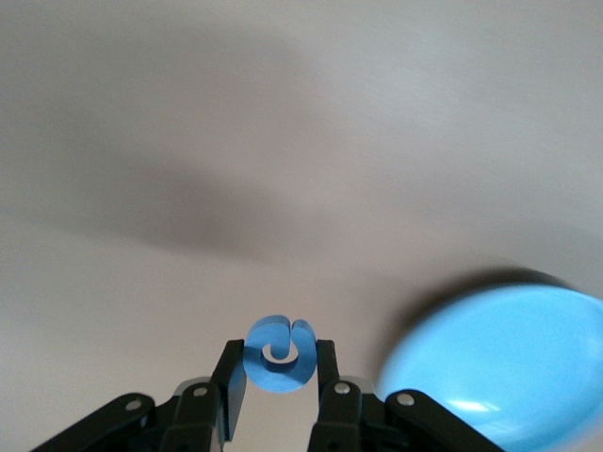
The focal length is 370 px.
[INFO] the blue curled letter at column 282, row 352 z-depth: 146 millimetres
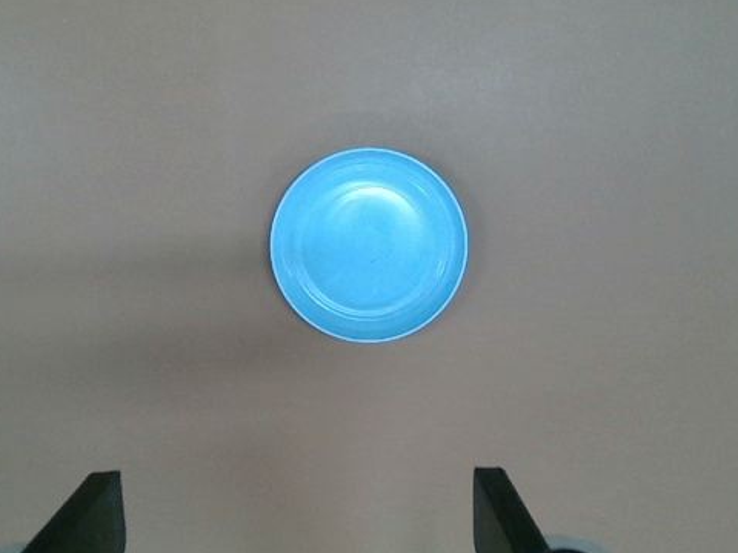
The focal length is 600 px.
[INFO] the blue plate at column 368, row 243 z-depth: 614 millimetres
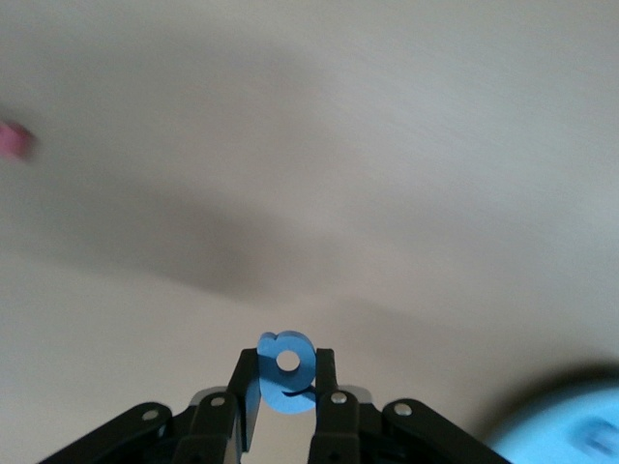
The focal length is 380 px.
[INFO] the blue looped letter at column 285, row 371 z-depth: 153 millimetres
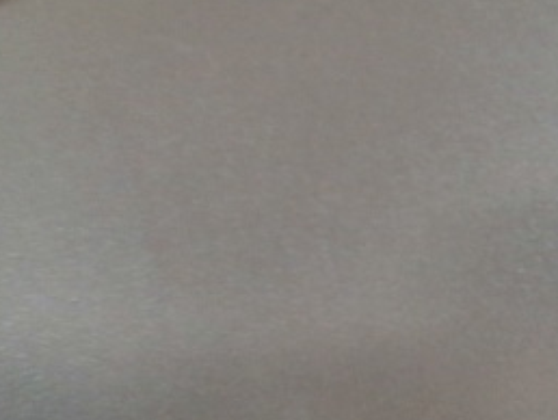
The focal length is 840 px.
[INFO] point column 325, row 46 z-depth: 159 millimetres
